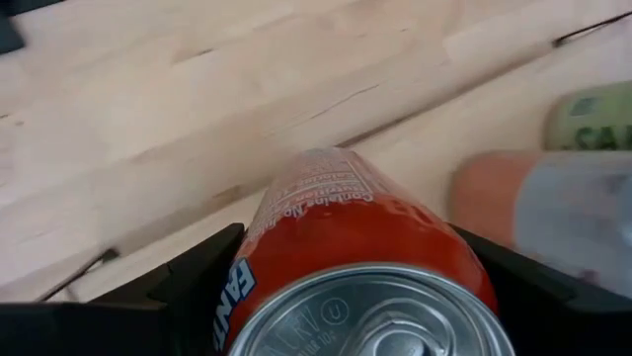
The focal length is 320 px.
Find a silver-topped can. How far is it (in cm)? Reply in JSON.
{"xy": [367, 310], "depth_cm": 6.1}
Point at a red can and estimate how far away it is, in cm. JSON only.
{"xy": [339, 219], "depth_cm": 6.6}
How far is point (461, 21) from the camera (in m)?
0.25
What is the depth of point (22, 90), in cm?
19.6
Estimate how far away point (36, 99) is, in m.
0.20
